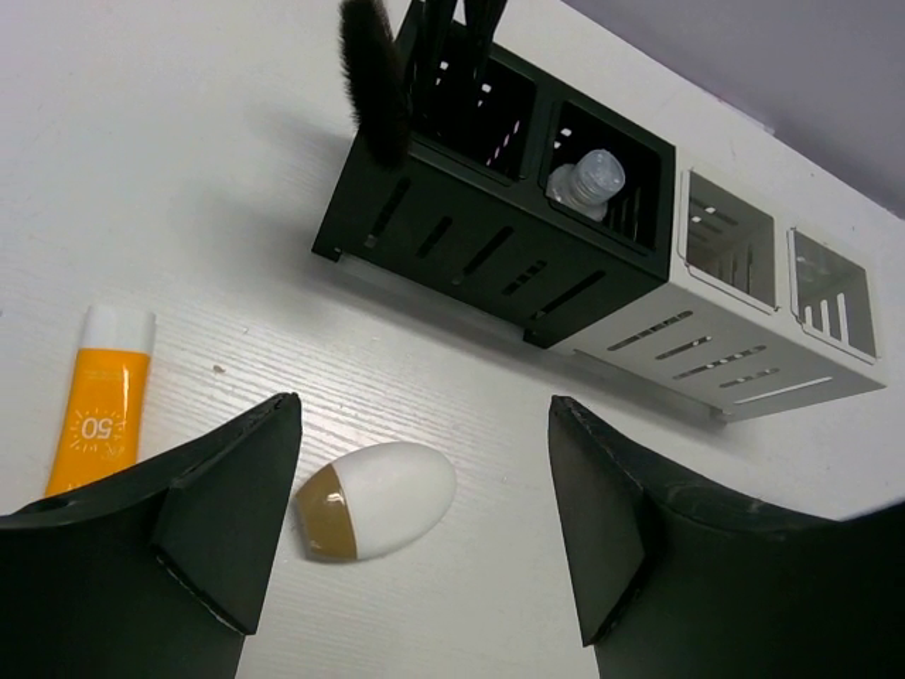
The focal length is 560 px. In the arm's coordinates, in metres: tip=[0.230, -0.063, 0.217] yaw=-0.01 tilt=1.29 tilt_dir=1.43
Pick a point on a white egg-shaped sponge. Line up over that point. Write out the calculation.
White egg-shaped sponge: at (369, 502)
Going straight down, the gripper lands at: (286, 489)
Error right in the image ~ 0.043 m
Error up in the image ~ -0.008 m
Image right, in the arm's axes = (cos(yaw), sin(yaw)) = (cos(-0.01), sin(-0.01)) = (1.000, -0.010)
Image up, in the arm's axes = (-sin(yaw), cos(yaw)) = (0.010, 1.000)
Move = error right * image right + error up * image up = 0.043 * (1.000, -0.010) + (-0.008) * (0.010, 1.000) = (0.043, -0.008) m
Target = tip + move = (0.230, -0.063) + (0.043, -0.008) = (0.273, -0.071) m
Length of the move = sqrt(0.043**2 + (-0.008)**2) = 0.044 m
Lined up already (within 0.02 m)? 0.044 >= 0.02, so no
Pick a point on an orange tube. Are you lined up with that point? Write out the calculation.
Orange tube: at (102, 423)
Going straight down, the gripper lands at: (286, 489)
Error right in the image ~ -0.100 m
Error up in the image ~ 0.026 m
Image right, in the arm's axes = (cos(yaw), sin(yaw)) = (cos(-0.01), sin(-0.01)) = (1.000, -0.010)
Image up, in the arm's axes = (-sin(yaw), cos(yaw)) = (0.010, 1.000)
Move = error right * image right + error up * image up = -0.100 * (1.000, -0.010) + 0.026 * (0.010, 1.000) = (-0.100, 0.027) m
Target = tip + move = (0.230, -0.063) + (-0.100, 0.027) = (0.130, -0.036) m
Length of the move = sqrt((-0.100)**2 + 0.027**2) = 0.104 m
Lined up (within 0.02 m)? 0.104 >= 0.02, so no
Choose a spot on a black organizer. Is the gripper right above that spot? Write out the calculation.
Black organizer: at (463, 222)
Going straight down, the gripper lands at: (286, 489)
Error right in the image ~ 0.064 m
Error up in the image ~ 0.137 m
Image right, in the arm's axes = (cos(yaw), sin(yaw)) = (cos(-0.01), sin(-0.01)) = (1.000, -0.010)
Image up, in the arm's axes = (-sin(yaw), cos(yaw)) = (0.010, 1.000)
Move = error right * image right + error up * image up = 0.064 * (1.000, -0.010) + 0.137 * (0.010, 1.000) = (0.065, 0.136) m
Target = tip + move = (0.230, -0.063) + (0.065, 0.136) = (0.295, 0.073) m
Length of the move = sqrt(0.065**2 + 0.136**2) = 0.151 m
Lined up (within 0.02 m)? 0.151 >= 0.02, so no
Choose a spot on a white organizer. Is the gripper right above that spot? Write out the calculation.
White organizer: at (758, 328)
Going straight down, the gripper lands at: (286, 489)
Error right in the image ~ 0.251 m
Error up in the image ~ 0.095 m
Image right, in the arm's axes = (cos(yaw), sin(yaw)) = (cos(-0.01), sin(-0.01)) = (1.000, -0.010)
Image up, in the arm's axes = (-sin(yaw), cos(yaw)) = (0.010, 1.000)
Move = error right * image right + error up * image up = 0.251 * (1.000, -0.010) + 0.095 * (0.010, 1.000) = (0.252, 0.092) m
Target = tip + move = (0.230, -0.063) + (0.252, 0.092) = (0.482, 0.029) m
Length of the move = sqrt(0.252**2 + 0.092**2) = 0.268 m
Lined up (within 0.02 m)? 0.268 >= 0.02, so no
